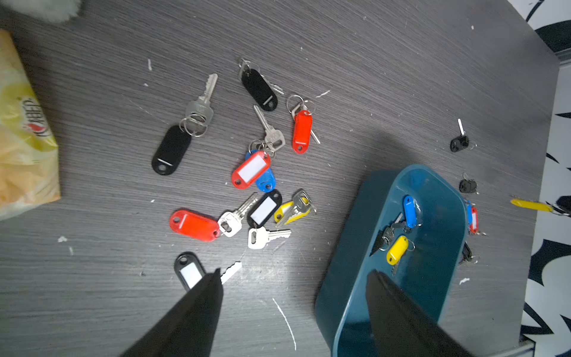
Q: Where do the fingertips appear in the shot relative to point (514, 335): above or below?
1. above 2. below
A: 1
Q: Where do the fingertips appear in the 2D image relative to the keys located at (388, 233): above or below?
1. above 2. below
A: 2
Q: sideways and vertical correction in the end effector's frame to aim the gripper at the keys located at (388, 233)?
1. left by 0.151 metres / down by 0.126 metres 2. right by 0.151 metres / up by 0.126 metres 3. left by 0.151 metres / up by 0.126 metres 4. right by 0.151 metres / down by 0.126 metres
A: 4
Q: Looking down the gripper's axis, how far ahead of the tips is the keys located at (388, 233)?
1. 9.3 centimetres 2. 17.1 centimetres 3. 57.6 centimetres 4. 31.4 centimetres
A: 2
